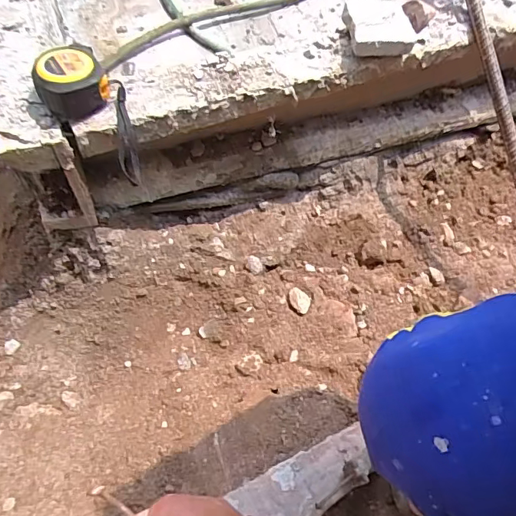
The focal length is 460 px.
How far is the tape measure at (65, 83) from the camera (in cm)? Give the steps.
Edge pixels: (70, 44), (70, 122)
Actual span ≈ 8.9 cm
Apparent span = 122 - 44 = 78 px
Depth = focal length × actual span / apparent span = 460 × 8.9 / 78 = 52.5 cm
